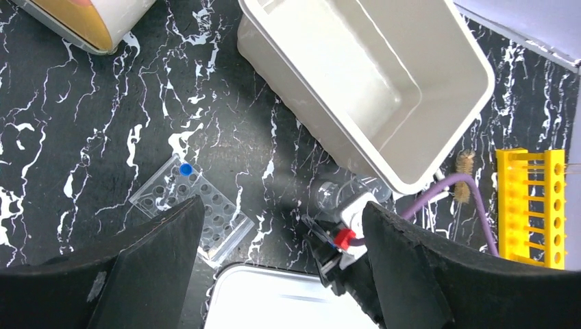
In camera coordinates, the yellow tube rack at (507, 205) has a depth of 591 mm.
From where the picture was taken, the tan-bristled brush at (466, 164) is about 535 mm away.
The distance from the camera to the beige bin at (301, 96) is 336 mm.
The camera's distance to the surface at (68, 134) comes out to 335 mm.
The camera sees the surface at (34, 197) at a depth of 325 mm.
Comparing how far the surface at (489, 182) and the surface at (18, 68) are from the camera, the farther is the surface at (489, 182).
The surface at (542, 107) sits 644 mm from the camera.
